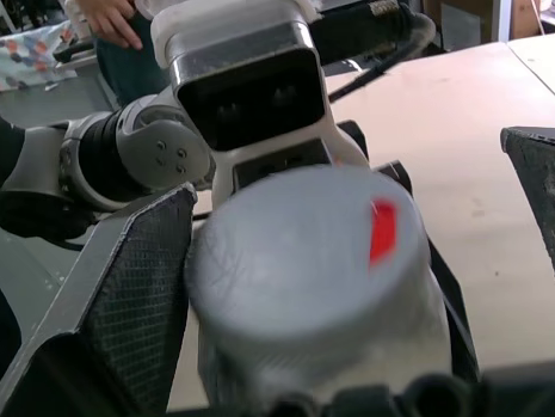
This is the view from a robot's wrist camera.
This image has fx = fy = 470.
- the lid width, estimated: 1.8 inches
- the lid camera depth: 3.4 inches
